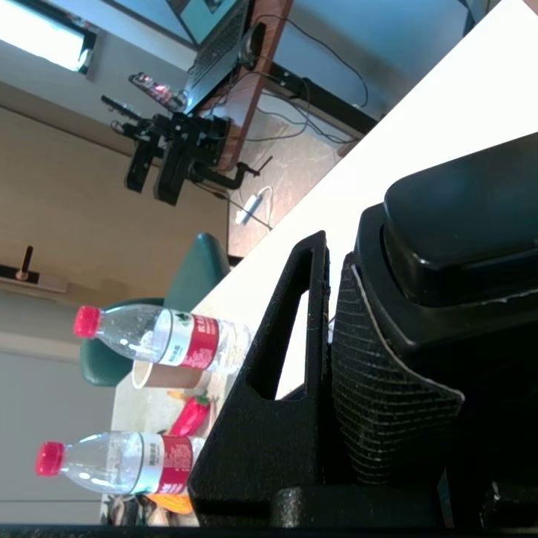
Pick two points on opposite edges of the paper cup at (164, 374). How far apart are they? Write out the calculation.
Physical span ≈ 10.2 cm
Opposite edges: (132, 374), (202, 374)
Span in pixels = 202 - 132 = 70 px
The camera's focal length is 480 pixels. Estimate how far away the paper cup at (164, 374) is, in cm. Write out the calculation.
Depth = focal length × physical span / span in pixels = 480 × 10.2 / 70 = 69.9 cm
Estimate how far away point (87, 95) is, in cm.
284.7
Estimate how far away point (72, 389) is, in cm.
196.8
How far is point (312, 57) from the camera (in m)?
1.586
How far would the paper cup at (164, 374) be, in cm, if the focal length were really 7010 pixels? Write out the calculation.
Depth = focal length × physical span / span in pixels = 7010 × 10.2 / 70 = 1021.5 cm
